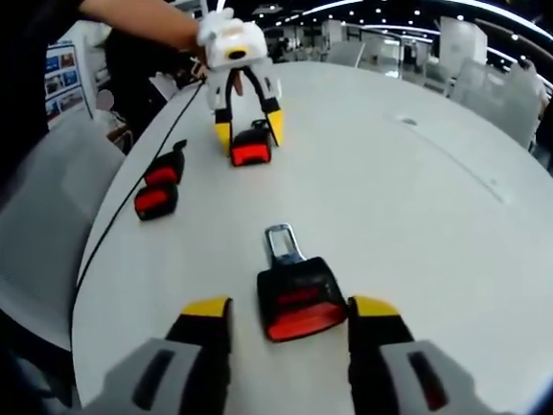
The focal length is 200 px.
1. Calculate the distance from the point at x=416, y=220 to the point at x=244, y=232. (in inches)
6.4
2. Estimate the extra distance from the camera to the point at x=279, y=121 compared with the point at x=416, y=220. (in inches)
3.9
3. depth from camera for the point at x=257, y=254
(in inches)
6.3
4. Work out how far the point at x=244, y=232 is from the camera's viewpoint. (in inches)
7.0
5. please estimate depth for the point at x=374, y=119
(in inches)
13.1
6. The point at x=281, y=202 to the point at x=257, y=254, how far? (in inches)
2.4
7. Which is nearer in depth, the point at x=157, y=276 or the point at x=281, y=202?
point at x=157, y=276
